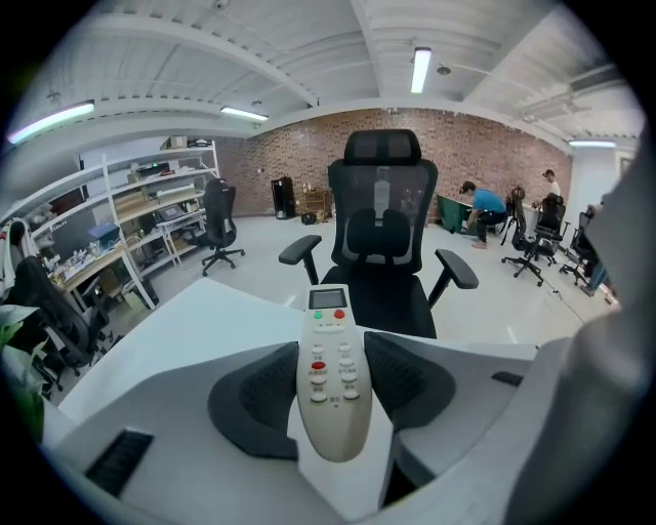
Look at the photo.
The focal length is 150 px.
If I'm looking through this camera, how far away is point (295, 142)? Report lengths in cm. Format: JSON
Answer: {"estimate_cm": 314}
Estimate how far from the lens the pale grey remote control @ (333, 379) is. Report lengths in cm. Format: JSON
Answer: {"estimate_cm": 7}
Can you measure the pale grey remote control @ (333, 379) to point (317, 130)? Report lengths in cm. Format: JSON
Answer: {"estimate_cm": 411}
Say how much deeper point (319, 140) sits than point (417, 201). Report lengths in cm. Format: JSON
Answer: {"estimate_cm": 237}
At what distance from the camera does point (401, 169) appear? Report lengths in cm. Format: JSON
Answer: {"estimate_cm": 61}
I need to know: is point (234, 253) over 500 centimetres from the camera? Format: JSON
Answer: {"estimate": false}
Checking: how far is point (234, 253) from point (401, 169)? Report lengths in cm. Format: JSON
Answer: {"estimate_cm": 237}
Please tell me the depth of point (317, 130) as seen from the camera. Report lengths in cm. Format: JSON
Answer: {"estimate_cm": 290}
